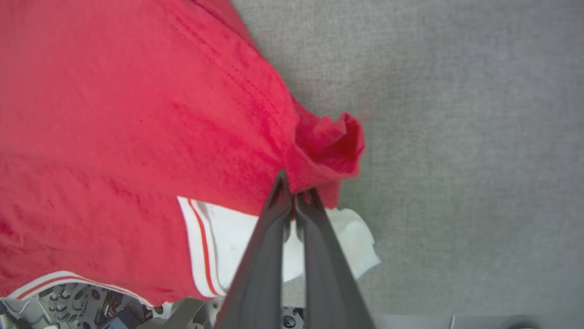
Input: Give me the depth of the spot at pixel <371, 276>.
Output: 14 centimetres
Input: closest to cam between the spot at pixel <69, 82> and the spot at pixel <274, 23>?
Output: the spot at pixel <274, 23>
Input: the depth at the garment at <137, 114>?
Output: 14 centimetres
